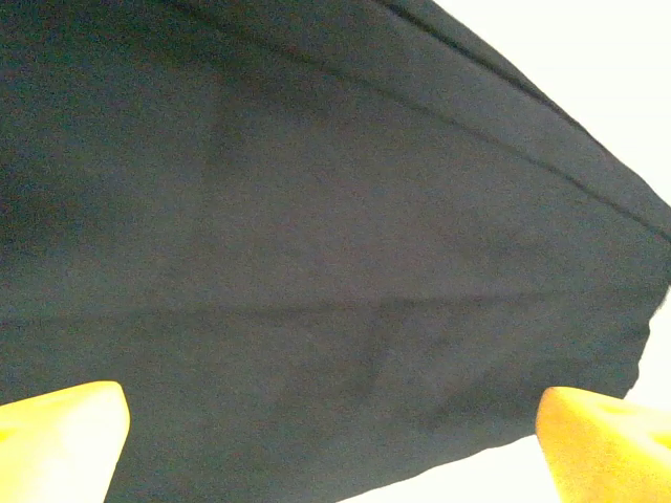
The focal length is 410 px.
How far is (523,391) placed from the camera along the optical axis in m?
0.287

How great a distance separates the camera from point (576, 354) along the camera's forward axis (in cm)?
31.4

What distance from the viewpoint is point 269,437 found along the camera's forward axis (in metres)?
0.189

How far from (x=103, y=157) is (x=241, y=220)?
0.170ft

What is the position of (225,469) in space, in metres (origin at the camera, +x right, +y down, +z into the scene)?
(-0.045, 0.095, 0.181)

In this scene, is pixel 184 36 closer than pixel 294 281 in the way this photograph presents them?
Yes

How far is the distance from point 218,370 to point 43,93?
0.376ft

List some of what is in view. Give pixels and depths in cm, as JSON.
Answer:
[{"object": "black skirt", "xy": [314, 230], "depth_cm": 17.9}]

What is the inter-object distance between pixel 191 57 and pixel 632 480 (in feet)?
0.529

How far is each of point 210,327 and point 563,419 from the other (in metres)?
0.125

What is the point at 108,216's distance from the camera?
0.455 feet

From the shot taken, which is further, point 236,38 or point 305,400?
point 305,400

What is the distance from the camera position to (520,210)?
0.805 feet

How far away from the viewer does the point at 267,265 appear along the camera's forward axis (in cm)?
17.2

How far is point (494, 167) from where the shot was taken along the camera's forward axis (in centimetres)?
22.6

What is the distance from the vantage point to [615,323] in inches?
13.23

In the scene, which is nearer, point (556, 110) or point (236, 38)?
point (236, 38)

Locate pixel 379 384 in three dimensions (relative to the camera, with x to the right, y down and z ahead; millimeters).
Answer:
(26, 68, 216)
